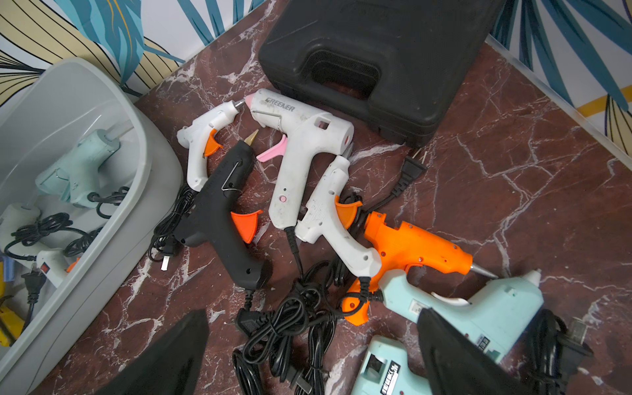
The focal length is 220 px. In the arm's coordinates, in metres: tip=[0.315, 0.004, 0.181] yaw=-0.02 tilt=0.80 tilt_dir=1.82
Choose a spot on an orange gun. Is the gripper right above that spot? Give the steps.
Orange gun: pixel (407, 246)
Where the gripper would land: (348, 291)
Offset right in the picture ≈ 0.059 m
Offset up in the picture ≈ 0.042 m
Picture right, in the arm's axes = (cos(yaw), sin(yaw)) = (cos(-0.02), sin(-0.02)) = (1.000, -0.020)
Picture up, in the arm's axes = (-sin(yaw), cos(yaw)) = (0.020, 1.000)
Move = offset right × picture right + offset up × picture up = 0.059 × (1.000, -0.020) + 0.042 × (0.020, 1.000) = (0.060, 0.041) m
Goal = tip + move = (0.315, 0.004) + (0.060, 0.041) = (0.375, 0.045) m
Length of the move = √(0.060² + 0.041²) = 0.073 m
Lined up (within 0.02 m)? 0.073 ≥ 0.02, so no
